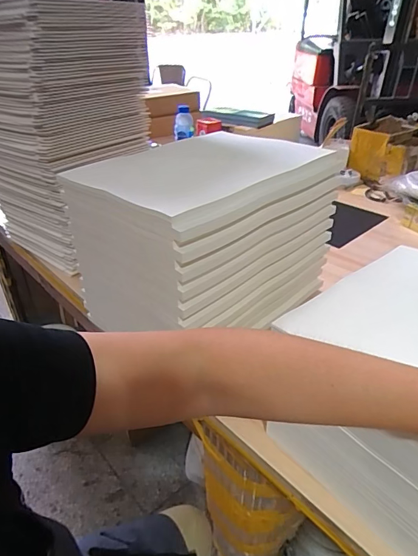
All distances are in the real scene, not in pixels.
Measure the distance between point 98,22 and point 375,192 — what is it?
0.895 m

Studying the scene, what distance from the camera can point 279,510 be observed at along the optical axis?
68.5cm

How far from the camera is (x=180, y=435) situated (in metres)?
1.411

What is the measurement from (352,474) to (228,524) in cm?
43.8

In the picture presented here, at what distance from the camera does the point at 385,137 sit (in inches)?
47.45

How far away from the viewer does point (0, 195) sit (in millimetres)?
916

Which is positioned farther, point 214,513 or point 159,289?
point 214,513

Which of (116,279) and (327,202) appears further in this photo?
(327,202)

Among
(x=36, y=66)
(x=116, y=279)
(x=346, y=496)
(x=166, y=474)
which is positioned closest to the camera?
(x=346, y=496)

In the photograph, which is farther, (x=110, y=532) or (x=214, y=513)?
(x=214, y=513)

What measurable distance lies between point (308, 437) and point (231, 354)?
191 mm

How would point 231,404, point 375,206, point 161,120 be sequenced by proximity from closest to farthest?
point 231,404, point 375,206, point 161,120

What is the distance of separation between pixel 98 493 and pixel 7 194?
96.5cm

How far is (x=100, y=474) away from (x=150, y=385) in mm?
1193

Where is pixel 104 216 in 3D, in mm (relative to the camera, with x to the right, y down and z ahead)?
(-144, -84, 553)

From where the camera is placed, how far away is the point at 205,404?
0.344m

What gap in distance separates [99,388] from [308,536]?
90.2 centimetres

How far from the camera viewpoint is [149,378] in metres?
0.316

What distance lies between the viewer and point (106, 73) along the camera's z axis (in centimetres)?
76.1

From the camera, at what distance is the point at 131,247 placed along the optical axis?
539 millimetres

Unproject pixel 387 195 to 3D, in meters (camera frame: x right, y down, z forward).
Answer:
(0.526, -0.242, 1.192)

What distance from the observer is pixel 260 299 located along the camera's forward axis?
2.094 feet

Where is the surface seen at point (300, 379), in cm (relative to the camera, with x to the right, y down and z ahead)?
(7.2, 8.0, 31.2)
